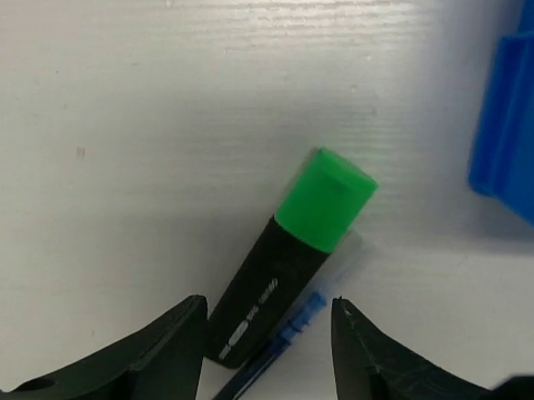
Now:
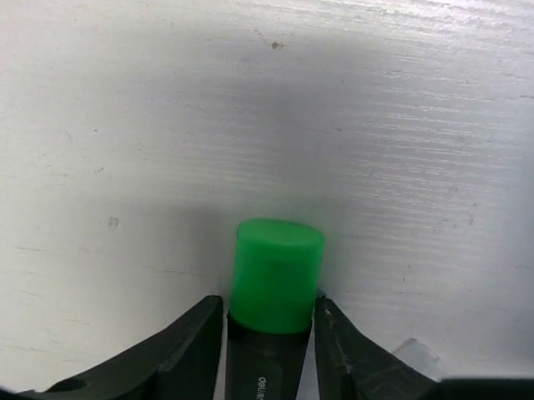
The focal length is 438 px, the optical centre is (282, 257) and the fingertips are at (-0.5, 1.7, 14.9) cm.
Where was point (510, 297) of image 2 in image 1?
[419, 177]
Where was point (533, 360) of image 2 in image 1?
[455, 237]
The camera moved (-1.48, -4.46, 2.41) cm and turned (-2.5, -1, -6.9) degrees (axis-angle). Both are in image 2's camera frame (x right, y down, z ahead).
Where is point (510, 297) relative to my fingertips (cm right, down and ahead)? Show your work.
In image 1: (419, 177)
Lens distortion: small
Corrected for the turn = (419, 177) rotated by (2.5, 1, 6.9) degrees = (439, 174)
Shift in y = 174 - 297 = -123 px
Pixels from centre = 174 - 257 = -83 px
Depth = (focal length * move down - pixels from centre * move ahead) / shift = (438 * (-4.46) - (-83) * 2.41) / (-123) = (-1953.48 - (-200.03)) / (-123) = -1753.45 / (-123) = 14.3 cm
Right of the camera = (x - centre x) * depth / focal length = (510 - 282) * 14.3 / 438 = 7.4 cm
Down from the camera = (y - centre y) * depth / focal length = (297 - 257) * 14.3 / 438 = 1.3 cm
Offset = (right, down, depth) - fingertips = (7.4, 1.3, 14.3) - (-0.5, 1.7, 14.9) = (7.9, -0.4, -0.6) cm
Would closing now pinch that exact spot? no
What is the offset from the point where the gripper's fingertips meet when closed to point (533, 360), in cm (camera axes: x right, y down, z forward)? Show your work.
In image 1: (455, 237)
Lens distortion: small
Corrected for the turn = (455, 237) rotated by (2.5, 1, 6.9) degrees = (467, 239)
Shift in y = 239 - 360 = -121 px
Pixels from centre = 239 - 257 = -18 px
Depth = (focal length * move down - pixels from centre * move ahead) / shift = (438 * (-4.46) - (-18) * 2.41) / (-121) = (-1953.48 - (-43.38)) / (-121) = -1910.1 / (-121) = 15.8 cm
Right of the camera ~ 9.2 cm
Down from the camera ~ 3.8 cm
Offset = (right, down, depth) - fingertips = (9.2, 3.8, 15.8) - (-0.5, 1.7, 14.9) = (9.7, 2.1, 0.9) cm
Would closing now pinch that exact spot? no
